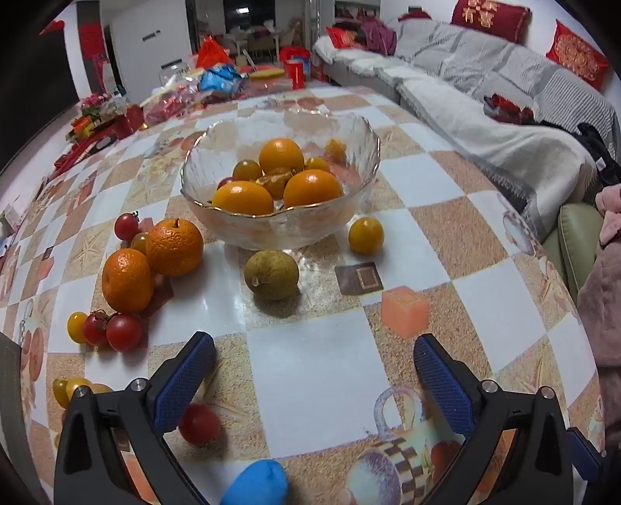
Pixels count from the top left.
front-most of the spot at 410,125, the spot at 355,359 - the spot at 355,359
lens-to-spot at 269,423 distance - 9.1 centimeters
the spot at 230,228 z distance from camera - 10.7 centimeters
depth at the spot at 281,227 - 10.3 centimeters
